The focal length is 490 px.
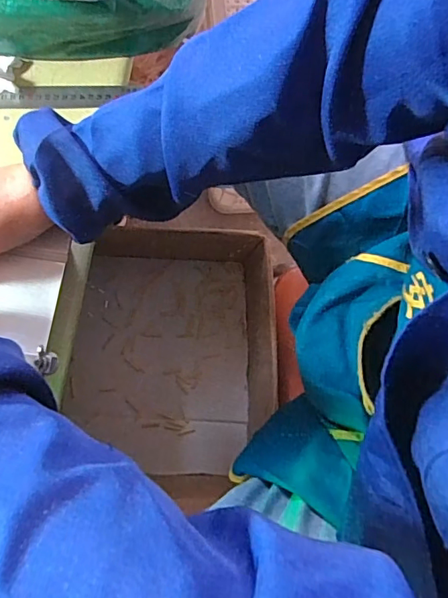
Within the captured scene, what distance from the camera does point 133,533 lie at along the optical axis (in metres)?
0.23

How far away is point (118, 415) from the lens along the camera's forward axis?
2.713ft

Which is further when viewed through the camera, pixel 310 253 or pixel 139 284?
pixel 139 284

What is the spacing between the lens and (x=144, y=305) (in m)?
0.85

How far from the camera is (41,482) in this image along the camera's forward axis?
0.23 metres

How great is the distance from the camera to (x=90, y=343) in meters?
0.83

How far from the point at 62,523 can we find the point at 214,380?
631 mm

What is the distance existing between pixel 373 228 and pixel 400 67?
0.25 meters

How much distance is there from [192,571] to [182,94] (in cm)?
25.1

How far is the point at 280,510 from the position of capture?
1.538 ft

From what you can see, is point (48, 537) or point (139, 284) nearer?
point (48, 537)

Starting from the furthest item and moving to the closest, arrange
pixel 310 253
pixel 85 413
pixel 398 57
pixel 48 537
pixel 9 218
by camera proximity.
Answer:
pixel 85 413 → pixel 310 253 → pixel 9 218 → pixel 398 57 → pixel 48 537

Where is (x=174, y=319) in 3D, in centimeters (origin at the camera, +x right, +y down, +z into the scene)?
(-9.1, 2.6, 85.8)

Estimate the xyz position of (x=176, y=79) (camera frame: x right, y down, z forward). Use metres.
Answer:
(-0.032, -0.146, 0.298)

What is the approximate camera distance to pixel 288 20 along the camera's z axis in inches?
9.91

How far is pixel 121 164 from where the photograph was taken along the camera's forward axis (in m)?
0.33

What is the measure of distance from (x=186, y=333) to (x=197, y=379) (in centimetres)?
7.5

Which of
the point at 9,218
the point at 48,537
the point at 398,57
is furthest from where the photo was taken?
the point at 9,218

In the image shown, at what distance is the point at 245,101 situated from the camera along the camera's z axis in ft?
0.93

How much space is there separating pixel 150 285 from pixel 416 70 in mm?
661

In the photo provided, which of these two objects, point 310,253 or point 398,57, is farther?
point 310,253

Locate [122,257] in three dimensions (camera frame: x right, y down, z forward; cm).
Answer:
(-18.3, -8.0, 84.4)

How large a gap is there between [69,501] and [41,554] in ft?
0.07
